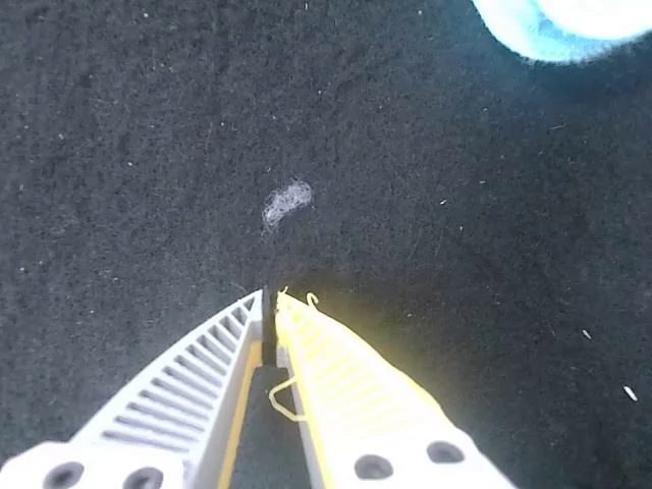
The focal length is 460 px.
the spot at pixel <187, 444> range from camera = 3.1in
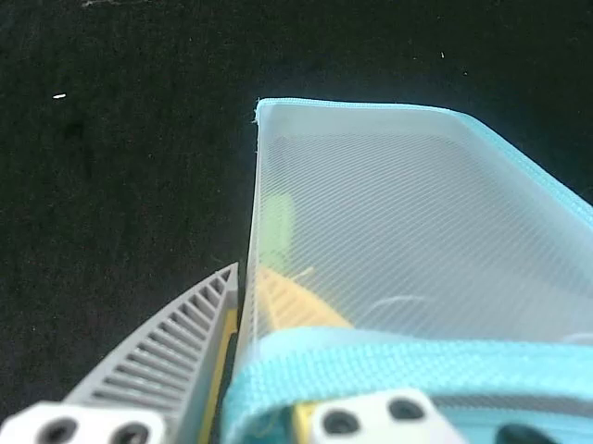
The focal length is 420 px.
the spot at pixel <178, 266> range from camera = 9.9in
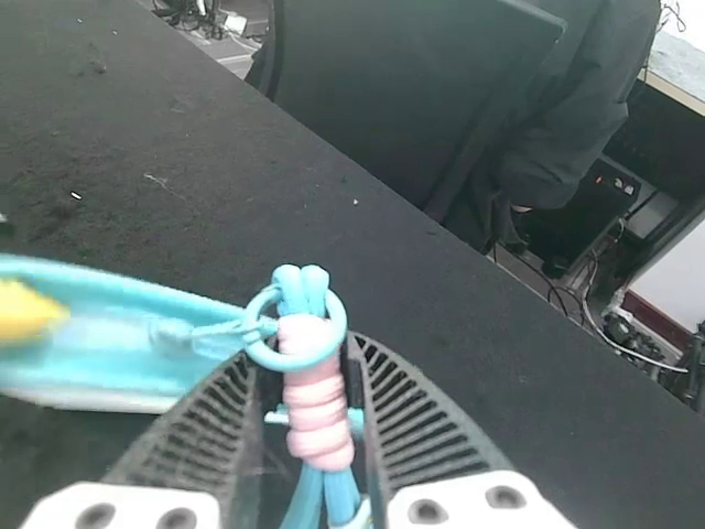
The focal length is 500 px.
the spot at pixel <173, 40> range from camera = 22.0in
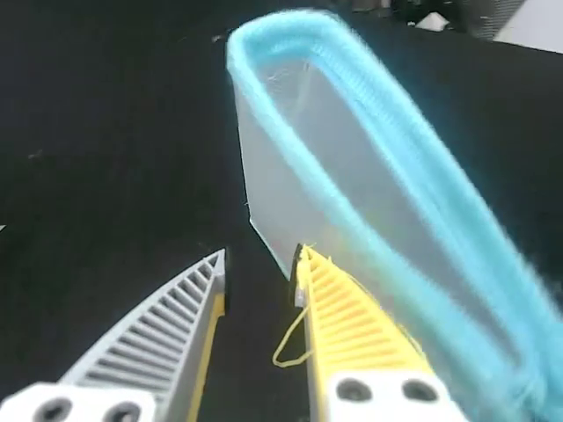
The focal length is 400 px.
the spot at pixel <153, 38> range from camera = 15.4in
